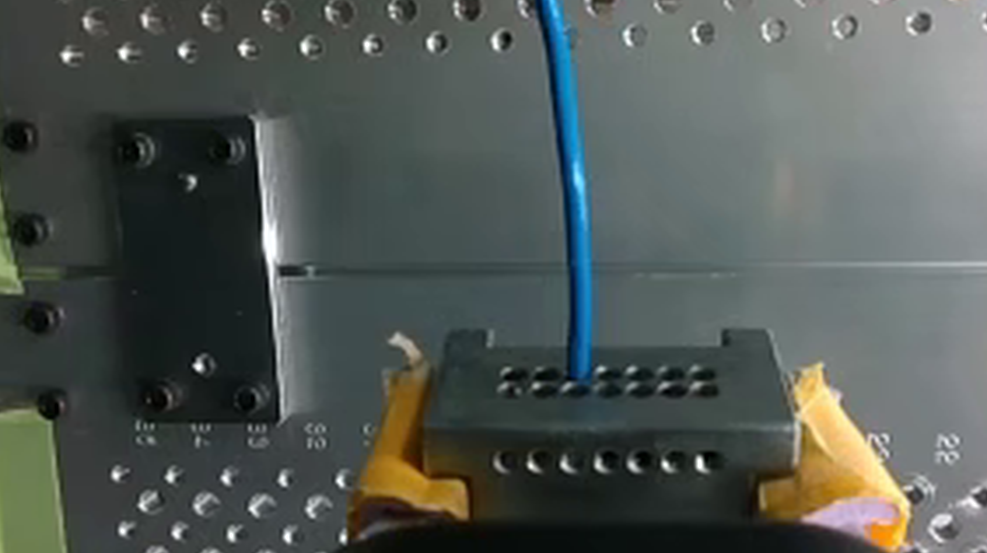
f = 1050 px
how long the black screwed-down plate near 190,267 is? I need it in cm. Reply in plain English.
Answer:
From one end to the other, the black screwed-down plate near 190,267 is roughly 9.8 cm.
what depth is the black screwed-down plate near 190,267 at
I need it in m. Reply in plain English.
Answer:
The black screwed-down plate near 190,267 has a depth from the camera of 0.340 m.
